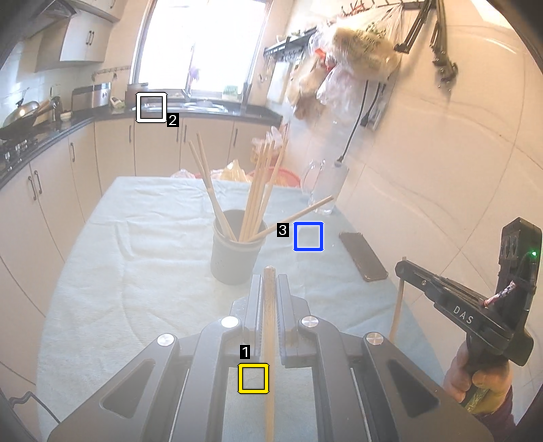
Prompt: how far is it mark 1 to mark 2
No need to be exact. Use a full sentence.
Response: The real-world distance between mark 1 and mark 2 is approximately 171 centimeters.

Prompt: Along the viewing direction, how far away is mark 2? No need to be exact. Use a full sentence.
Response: Looking through the camera, mark 2 is about 120 centimeters away.

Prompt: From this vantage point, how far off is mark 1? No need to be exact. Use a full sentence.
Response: The range from the camera to mark 1 is 22 centimeters.

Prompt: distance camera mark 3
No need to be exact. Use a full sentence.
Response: Judging by eye, mark 3 is 50 centimeters from the camera.

